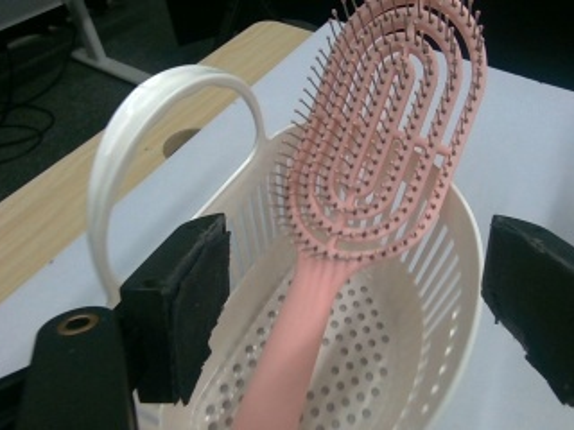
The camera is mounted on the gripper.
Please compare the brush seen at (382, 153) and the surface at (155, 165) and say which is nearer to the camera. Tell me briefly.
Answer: The brush seen at (382, 153), it seems.
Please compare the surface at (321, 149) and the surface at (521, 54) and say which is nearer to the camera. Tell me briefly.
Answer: The surface at (321, 149), it seems.
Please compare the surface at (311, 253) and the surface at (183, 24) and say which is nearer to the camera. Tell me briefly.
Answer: The surface at (311, 253), it seems.
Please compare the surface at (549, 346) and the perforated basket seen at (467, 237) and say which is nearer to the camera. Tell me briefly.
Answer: The surface at (549, 346), it seems.
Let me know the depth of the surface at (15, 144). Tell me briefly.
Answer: Roughly 132.6cm from the viewpoint.
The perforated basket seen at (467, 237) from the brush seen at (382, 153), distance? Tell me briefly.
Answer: 5.0cm
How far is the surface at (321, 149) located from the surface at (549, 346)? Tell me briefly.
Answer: Approximately 11.5cm.
